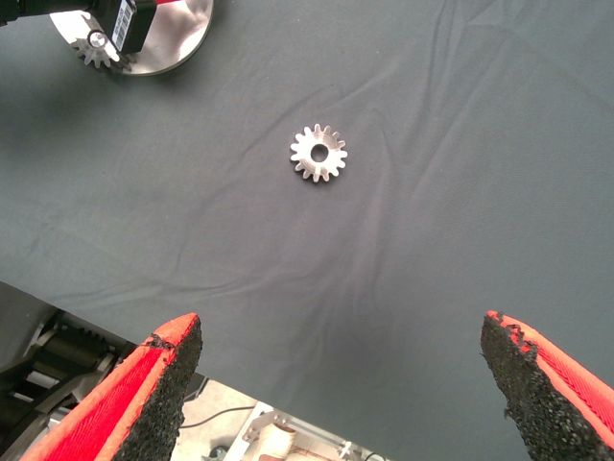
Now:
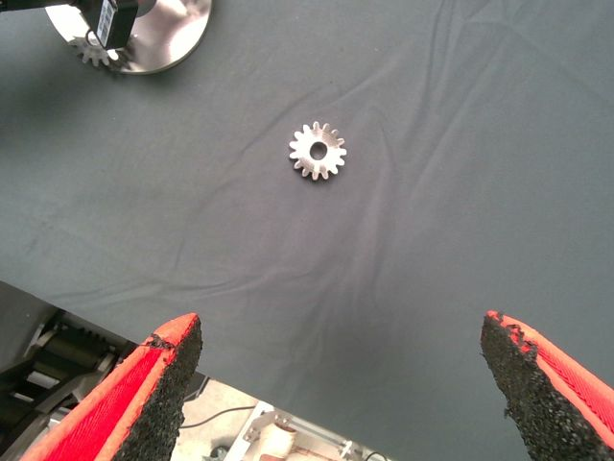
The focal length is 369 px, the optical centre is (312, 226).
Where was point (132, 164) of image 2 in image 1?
[133, 166]
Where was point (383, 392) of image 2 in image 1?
[383, 393]
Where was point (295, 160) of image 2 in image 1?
[296, 162]
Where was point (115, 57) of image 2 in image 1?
[117, 58]
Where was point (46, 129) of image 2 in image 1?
[47, 130]
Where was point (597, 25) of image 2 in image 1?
[597, 28]
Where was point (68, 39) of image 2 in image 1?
[70, 41]
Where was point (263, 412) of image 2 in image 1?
[262, 412]
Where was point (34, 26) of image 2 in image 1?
[35, 27]
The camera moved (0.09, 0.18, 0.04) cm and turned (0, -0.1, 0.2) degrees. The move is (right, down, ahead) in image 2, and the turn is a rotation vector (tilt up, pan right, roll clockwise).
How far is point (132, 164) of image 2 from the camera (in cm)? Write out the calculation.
Match in image 1: (133, 166)
Lens distortion: small
With the camera's turn undone = (133, 166) rotated by (0, 0.1, -0.2) degrees = (134, 167)
Shift in y = 167 - 164 = 3 px, too small to triangulate
Depth ~ 33.3 cm
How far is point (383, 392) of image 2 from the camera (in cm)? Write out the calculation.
Match in image 1: (383, 393)
Lens distortion: small
With the camera's turn undone = (383, 393) rotated by (0, 0.1, -0.2) degrees = (384, 393)
Shift in x = 384 - 383 = 1 px, too small to triangulate
Depth ~ 39.1 cm
